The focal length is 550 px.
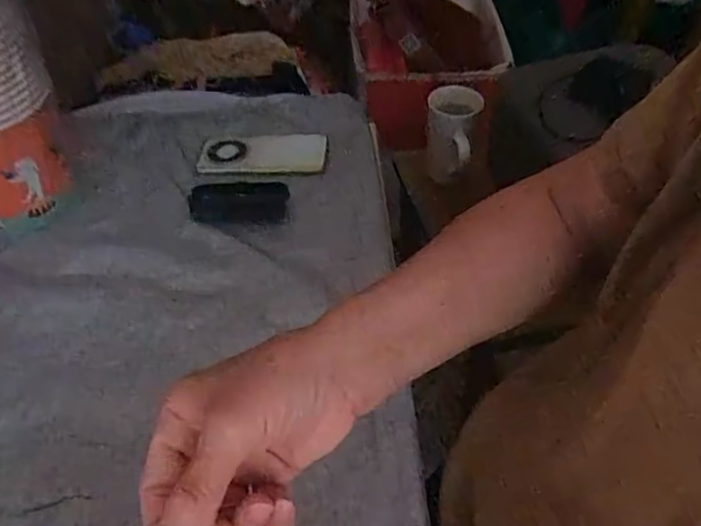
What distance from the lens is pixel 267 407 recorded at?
25.3 cm

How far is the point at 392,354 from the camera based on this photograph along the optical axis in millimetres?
300

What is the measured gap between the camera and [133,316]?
523 mm

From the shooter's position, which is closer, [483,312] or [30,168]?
[483,312]

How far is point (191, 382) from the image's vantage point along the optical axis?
27.8 centimetres

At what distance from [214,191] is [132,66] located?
1.638 ft

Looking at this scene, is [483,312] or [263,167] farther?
[263,167]

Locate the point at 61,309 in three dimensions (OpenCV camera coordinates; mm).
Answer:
(-278, 45, 530)

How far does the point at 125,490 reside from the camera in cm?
41.2

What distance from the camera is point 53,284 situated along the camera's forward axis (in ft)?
1.819

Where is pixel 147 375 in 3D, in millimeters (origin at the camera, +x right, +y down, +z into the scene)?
(-178, 98, 480)

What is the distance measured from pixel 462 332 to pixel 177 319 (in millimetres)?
299

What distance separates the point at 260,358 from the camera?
266mm

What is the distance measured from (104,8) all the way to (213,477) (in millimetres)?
927

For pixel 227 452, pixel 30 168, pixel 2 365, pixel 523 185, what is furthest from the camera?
pixel 30 168

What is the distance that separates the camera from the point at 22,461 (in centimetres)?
42.9

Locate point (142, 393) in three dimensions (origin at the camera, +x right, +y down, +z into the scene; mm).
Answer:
(-176, 110, 467)

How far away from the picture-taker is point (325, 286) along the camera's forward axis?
1.811 ft

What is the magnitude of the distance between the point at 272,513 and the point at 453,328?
14.5 centimetres

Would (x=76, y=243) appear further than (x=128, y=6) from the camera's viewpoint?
No

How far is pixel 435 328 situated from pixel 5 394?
1.244 feet

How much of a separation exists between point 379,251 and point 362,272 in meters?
0.036

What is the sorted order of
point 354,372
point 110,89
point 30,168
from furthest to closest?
point 110,89
point 30,168
point 354,372
